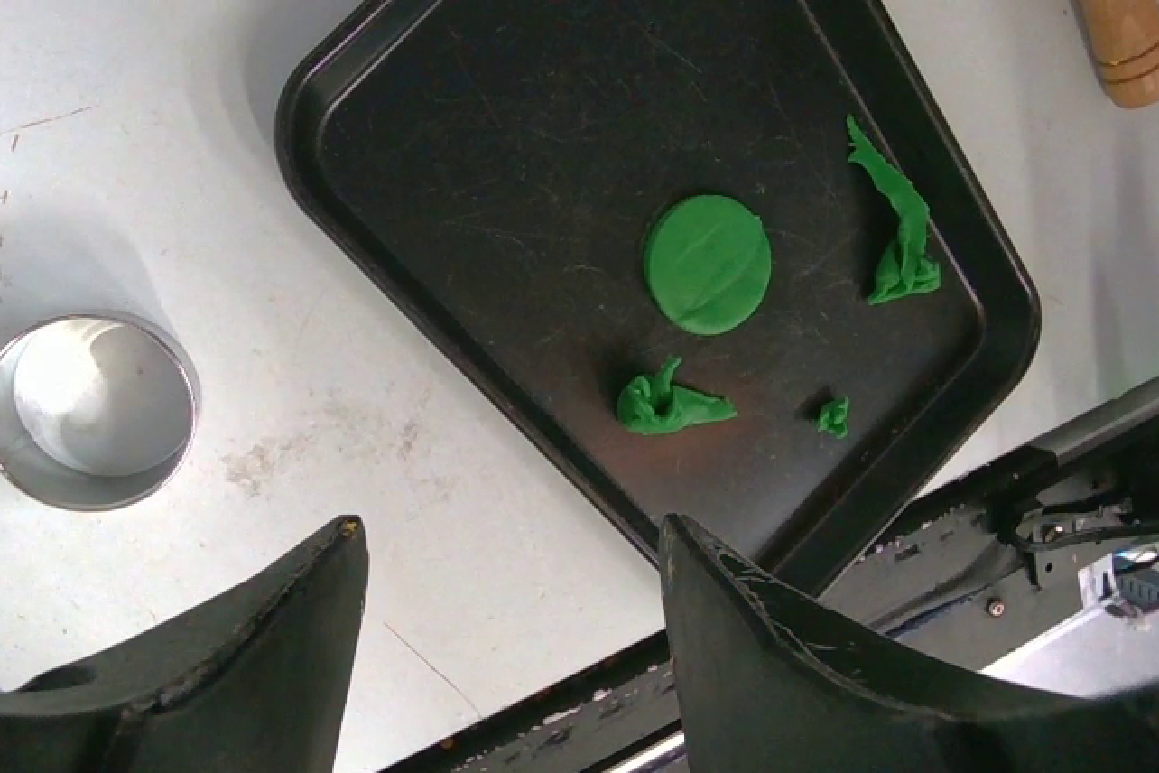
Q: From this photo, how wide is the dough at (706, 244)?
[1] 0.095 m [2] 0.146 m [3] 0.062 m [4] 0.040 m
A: [3]
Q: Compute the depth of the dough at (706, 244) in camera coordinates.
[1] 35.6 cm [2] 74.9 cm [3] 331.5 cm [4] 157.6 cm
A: [1]
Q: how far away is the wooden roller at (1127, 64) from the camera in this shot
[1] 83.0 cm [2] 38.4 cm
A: [2]
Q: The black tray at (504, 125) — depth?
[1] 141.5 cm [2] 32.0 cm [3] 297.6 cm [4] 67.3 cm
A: [2]
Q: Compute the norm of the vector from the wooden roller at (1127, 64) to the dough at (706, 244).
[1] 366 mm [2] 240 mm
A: [2]
